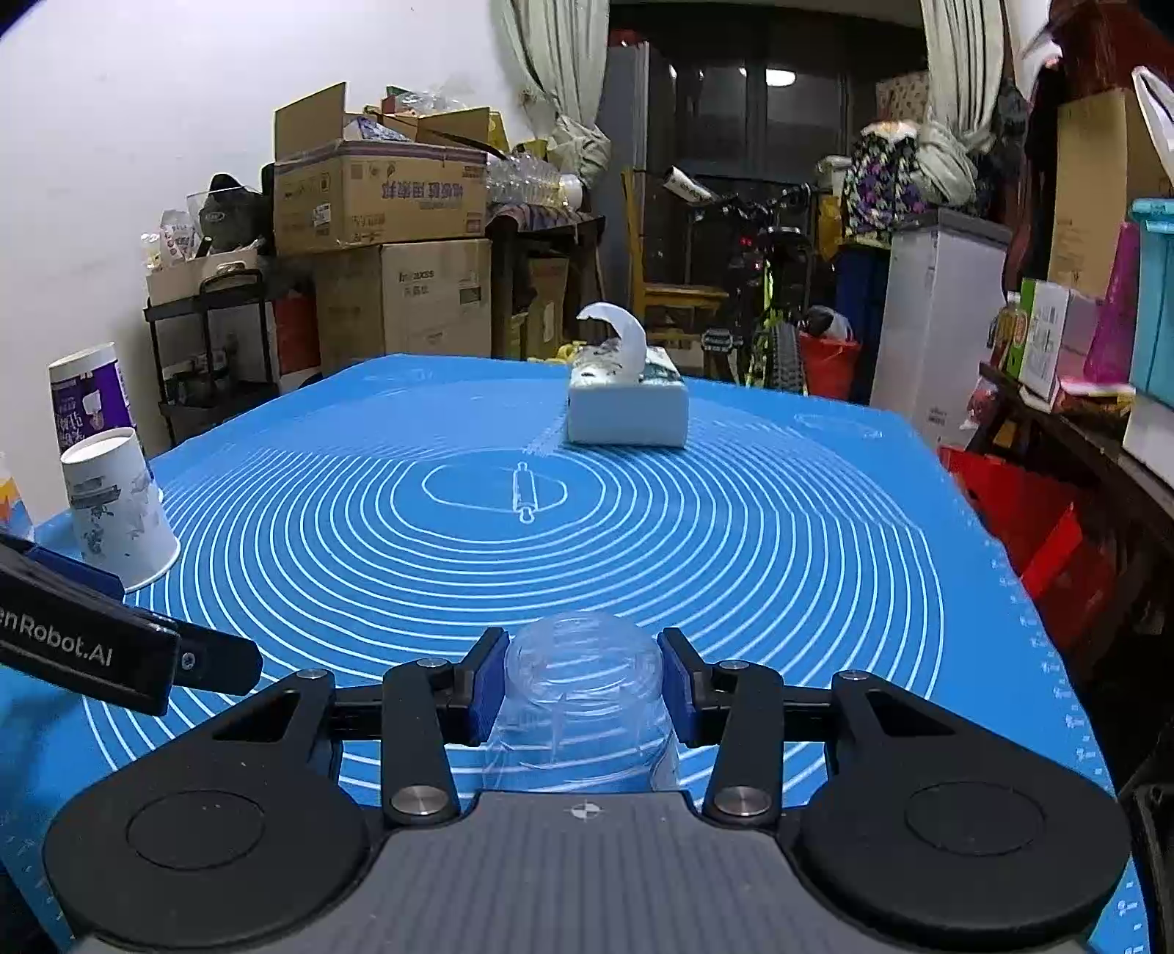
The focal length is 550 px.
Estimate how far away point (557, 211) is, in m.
1.454
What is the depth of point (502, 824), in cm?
5.3
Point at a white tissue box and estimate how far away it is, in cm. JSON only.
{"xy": [646, 412], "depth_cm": 39.2}
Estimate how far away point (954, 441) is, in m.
1.219
